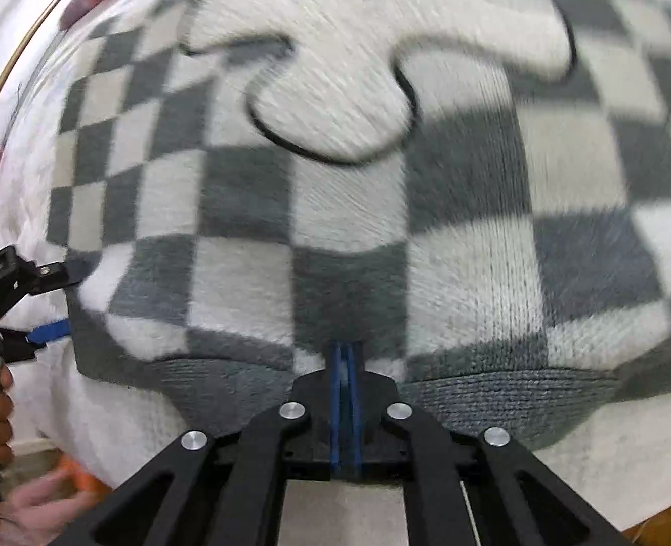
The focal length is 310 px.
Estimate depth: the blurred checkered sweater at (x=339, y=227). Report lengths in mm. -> 130 millimeters
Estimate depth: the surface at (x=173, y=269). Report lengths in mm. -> 150 millimeters
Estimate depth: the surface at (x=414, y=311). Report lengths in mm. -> 120 millimeters
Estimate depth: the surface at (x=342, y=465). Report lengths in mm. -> 68 millimeters
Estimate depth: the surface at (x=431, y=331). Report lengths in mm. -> 118 millimeters
